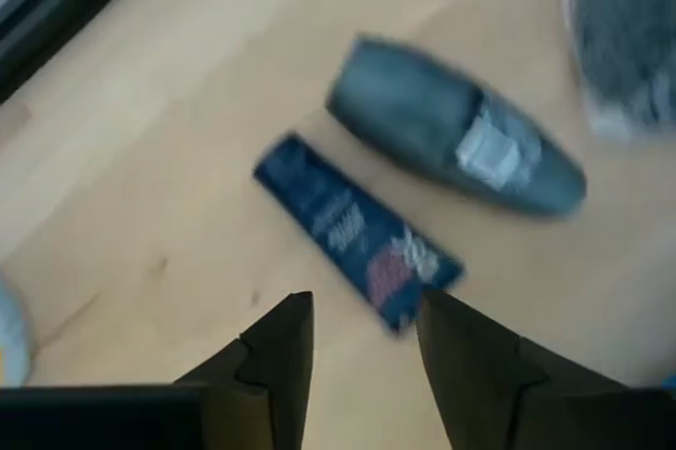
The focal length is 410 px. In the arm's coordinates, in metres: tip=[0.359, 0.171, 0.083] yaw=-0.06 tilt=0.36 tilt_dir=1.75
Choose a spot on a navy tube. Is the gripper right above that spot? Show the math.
Navy tube: pixel (352, 231)
Where the gripper would land: (362, 271)
Offset right in the image ~ -0.004 m
Offset up in the image ~ 0.018 m
Image right, in the arm's axes = (cos(yaw), sin(yaw)) = (cos(-0.06), sin(-0.06)) = (0.998, -0.060)
Image up, in the arm's axes = (-sin(yaw), cos(yaw)) = (0.060, 0.998)
Move = offset right * image right + offset up * image up = -0.004 * (0.998, -0.060) + 0.018 * (0.060, 0.998) = (-0.003, 0.018) m
New position = tip + move = (0.359, 0.171) + (-0.003, 0.018) = (0.356, 0.189) m
Length of the move = sqrt((-0.003)**2 + 0.018**2) = 0.018 m
Lined up (within 0.02 m)? 0.018 < 0.02, so yes
